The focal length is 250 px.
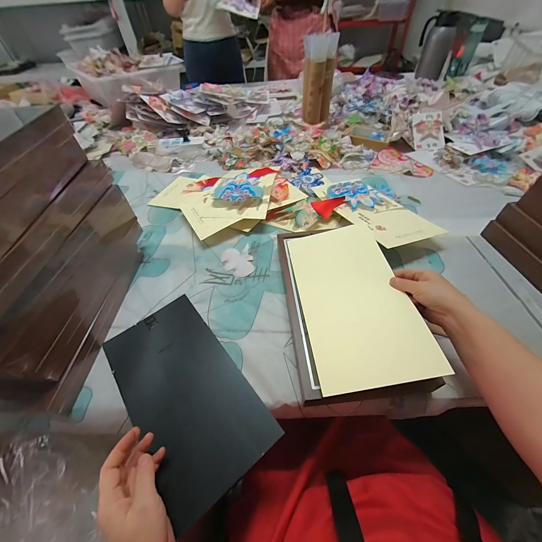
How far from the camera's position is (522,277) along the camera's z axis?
0.508 m

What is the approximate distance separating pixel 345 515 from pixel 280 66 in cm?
213.1

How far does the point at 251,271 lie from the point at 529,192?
23.23 inches

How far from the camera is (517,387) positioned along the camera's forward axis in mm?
296

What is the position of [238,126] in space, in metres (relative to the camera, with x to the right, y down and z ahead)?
(-0.145, -0.636, 1.089)

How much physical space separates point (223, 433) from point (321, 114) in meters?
1.135

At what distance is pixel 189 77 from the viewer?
174.3 centimetres

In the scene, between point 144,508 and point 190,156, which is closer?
point 144,508

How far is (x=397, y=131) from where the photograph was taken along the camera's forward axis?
884mm

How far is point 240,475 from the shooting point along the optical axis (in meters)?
0.330

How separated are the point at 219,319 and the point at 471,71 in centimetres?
206.4

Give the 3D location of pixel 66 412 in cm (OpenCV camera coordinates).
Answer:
(-31.8, 21.9, 38.4)

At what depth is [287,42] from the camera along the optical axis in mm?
1485

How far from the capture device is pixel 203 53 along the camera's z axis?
166.2cm

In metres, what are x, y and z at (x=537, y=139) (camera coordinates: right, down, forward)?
(0.902, -0.444, 0.836)

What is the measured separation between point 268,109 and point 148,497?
4.733 ft

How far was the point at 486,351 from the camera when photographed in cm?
32.4

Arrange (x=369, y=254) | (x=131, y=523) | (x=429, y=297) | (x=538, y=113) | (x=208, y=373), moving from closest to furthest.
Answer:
(x=131, y=523) → (x=429, y=297) → (x=208, y=373) → (x=369, y=254) → (x=538, y=113)

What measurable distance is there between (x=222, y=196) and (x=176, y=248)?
18.4 centimetres

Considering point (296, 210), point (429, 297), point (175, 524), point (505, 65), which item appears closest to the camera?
point (175, 524)

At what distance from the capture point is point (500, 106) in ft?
3.092

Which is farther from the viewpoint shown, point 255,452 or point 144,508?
point 255,452

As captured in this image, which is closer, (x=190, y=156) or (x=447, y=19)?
(x=190, y=156)
